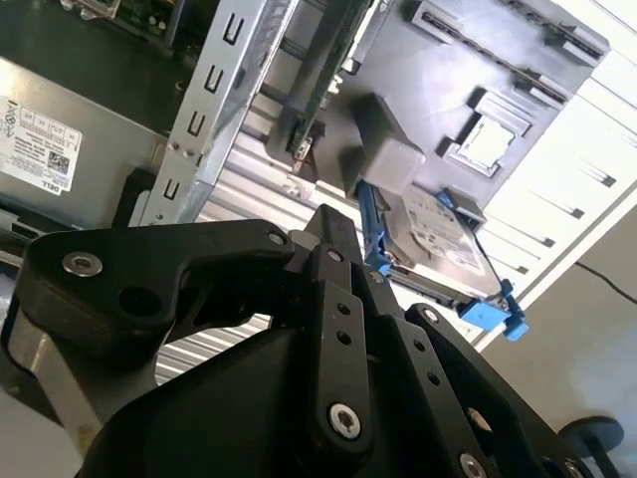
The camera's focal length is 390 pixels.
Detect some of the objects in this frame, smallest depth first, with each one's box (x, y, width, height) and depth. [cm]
1. open metal computer case: [0, 0, 609, 240]; 22.3 cm
2. green circuit board: [292, 0, 79, 151]; 26.7 cm

